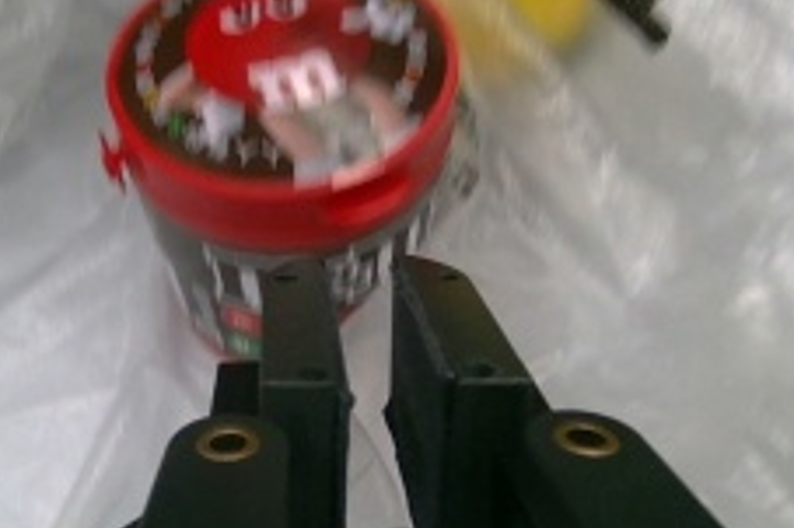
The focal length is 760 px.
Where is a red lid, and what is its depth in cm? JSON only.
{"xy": [285, 57], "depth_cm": 13.3}
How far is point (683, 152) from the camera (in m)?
0.203
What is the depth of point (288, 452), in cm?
7.3
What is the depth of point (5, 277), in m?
0.197
